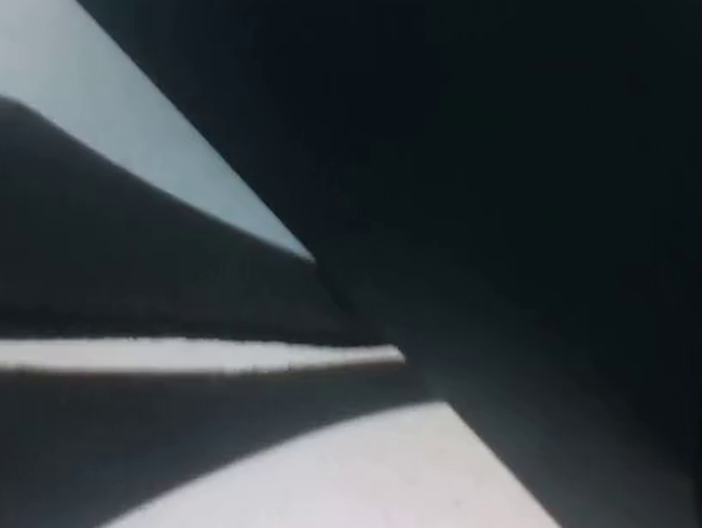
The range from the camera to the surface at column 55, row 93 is 0.215 meters.
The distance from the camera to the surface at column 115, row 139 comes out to 0.212 meters.
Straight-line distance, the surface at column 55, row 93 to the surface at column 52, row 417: 0.102 meters.
